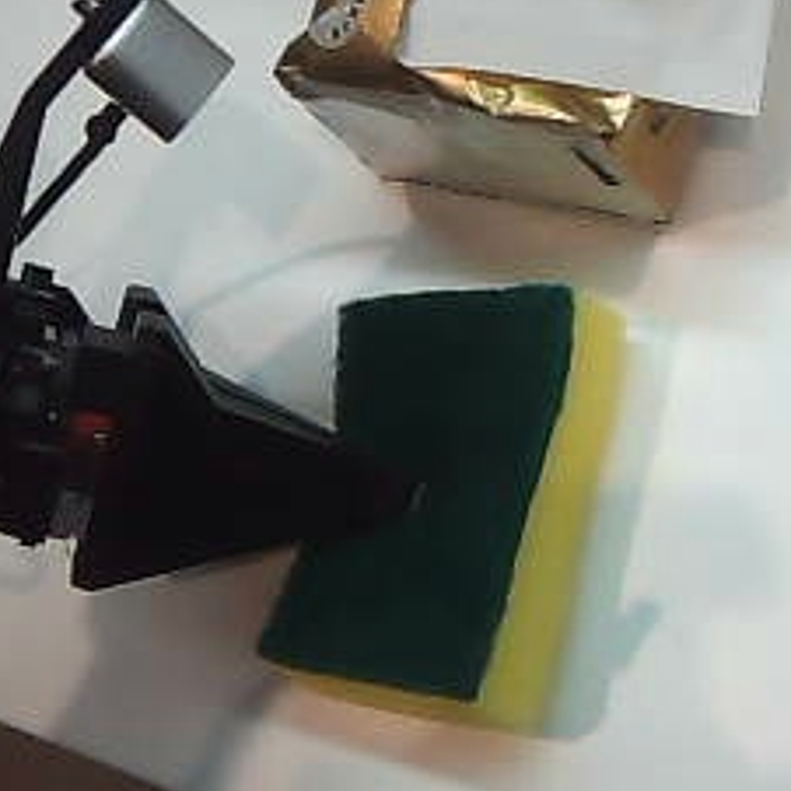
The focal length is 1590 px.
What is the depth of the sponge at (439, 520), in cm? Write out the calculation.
Physical span ≈ 10.4 cm
Endpoints: (396, 710), (493, 290)
Apparent span = √((493 − 396)² + (710 − 290)²) = 431 px
Distance from the camera = focal length × physical span ÷ apparent span = 1590 × 10.4 ÷ 431 = 38.4 cm
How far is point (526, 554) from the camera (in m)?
0.37
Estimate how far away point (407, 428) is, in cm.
39.1
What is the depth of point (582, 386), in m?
0.39
